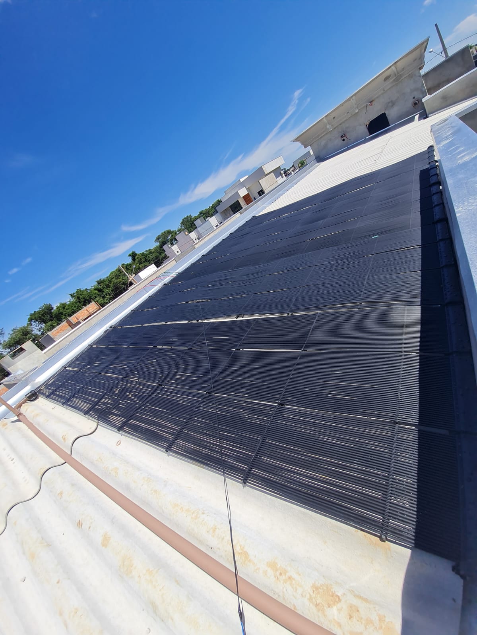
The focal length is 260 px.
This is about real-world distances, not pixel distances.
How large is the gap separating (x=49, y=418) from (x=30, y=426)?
533mm

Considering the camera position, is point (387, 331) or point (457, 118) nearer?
point (387, 331)

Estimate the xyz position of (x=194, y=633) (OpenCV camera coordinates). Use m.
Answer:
(-0.36, 2.59, 2.17)

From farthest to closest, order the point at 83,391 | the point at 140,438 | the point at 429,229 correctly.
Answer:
the point at 83,391
the point at 429,229
the point at 140,438

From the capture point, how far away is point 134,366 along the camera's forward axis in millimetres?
6227

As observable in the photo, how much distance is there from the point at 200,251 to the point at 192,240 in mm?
34272

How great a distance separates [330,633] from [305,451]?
1156 mm

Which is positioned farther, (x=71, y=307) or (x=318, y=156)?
(x=71, y=307)

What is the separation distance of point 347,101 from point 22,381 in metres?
25.7

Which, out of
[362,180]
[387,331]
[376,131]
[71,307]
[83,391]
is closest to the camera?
[387,331]

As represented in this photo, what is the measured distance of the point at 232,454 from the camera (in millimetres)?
2992

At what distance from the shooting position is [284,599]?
6.66 feet

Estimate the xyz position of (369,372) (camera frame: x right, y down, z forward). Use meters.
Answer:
(1.49, 0.63, 3.02)

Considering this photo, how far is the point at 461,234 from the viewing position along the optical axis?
285 cm

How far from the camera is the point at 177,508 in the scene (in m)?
3.03

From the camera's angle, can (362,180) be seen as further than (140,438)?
Yes

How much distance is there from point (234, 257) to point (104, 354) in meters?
5.68

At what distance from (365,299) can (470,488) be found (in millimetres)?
2773

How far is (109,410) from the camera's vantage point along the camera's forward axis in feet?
17.0

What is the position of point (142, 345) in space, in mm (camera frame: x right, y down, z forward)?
(-2585, 747, 7160)

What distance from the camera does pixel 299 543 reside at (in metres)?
2.22

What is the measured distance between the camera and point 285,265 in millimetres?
6992

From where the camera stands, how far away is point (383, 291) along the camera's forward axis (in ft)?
13.5
